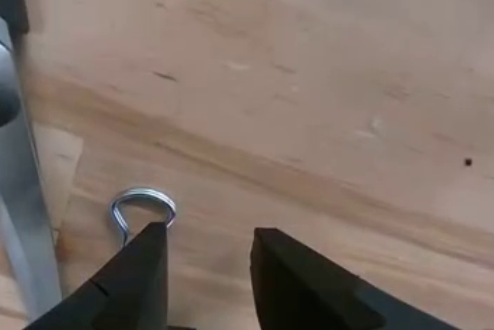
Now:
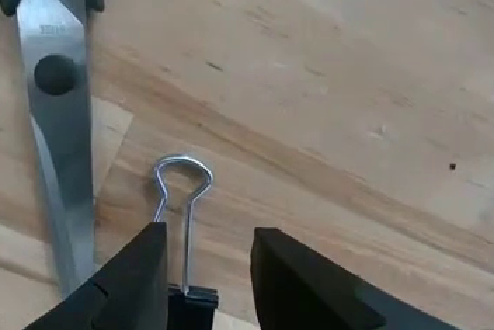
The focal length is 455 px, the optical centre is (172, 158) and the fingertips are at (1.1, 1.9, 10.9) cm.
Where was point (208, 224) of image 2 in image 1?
[185, 249]
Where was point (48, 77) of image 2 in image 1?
out of view
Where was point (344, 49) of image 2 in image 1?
[319, 39]
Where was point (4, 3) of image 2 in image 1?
out of view
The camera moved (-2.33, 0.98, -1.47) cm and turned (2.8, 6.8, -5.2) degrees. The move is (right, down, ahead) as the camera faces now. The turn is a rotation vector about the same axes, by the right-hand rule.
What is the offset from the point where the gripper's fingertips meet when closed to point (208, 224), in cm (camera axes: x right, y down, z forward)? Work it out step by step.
Match in image 1: (185, 249)
Lens distortion: small
With the camera's turn undone = (185, 249) rotated by (-2.8, -6.8, 5.2) degrees = (121, 271)
Disparity in x = 121 − 208 = -87 px
Pixels from centre = 121 − 172 = -51 px
Depth = (focal length × move right − pixels from centre × move ahead) ÷ disparity = (455 × (-2.33) − (-51) × (-1.47)) ÷ (-87) = (-1060.15 − 74.97) ÷ (-87) = -1135.12 ÷ (-87) = 13.0 cm
Right of the camera = (x − centre x) × depth ÷ focal length = (208 − 172) × 13.0 ÷ 455 = 1.0 cm
Down from the camera = (y − centre y) × depth ÷ focal length = (224 − 158) × 13.0 ÷ 455 = 1.9 cm
Offset = (right, down, depth) − fingertips = (1.0, 1.9, 13.0) − (1.1, 1.9, 10.9) = (-0.1, 0.0, 2.1) cm
Is that point where the fingertips would close? no
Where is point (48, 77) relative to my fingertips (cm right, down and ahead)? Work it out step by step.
Match in image 1: out of view, so can't triangulate
Depth ≈ 11.1 cm
Right of the camera = (x − centre x) × depth ÷ focal length = (48 − 172) × 11.1 ÷ 455 = -3.0 cm
Down from the camera = (y − centre y) × depth ÷ focal length = (77 − 158) × 11.1 ÷ 455 = -2.0 cm
Offset = (right, down, depth) − fingertips = (-3.0, -2.0, 11.1) − (1.1, 1.9, 10.9) = (-4.1, -3.9, 0.2) cm
Is that point where the fingertips would close? no
